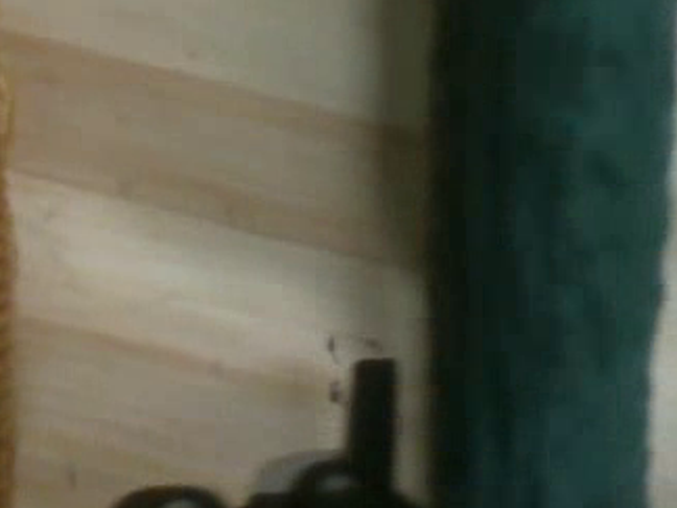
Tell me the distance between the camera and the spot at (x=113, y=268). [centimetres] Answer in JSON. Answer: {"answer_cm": 22.5}
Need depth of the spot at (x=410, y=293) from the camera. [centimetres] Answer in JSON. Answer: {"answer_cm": 22.1}
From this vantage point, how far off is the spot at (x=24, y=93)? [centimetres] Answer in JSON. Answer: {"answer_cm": 22.3}
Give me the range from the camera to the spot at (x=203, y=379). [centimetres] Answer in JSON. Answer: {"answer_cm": 22.7}
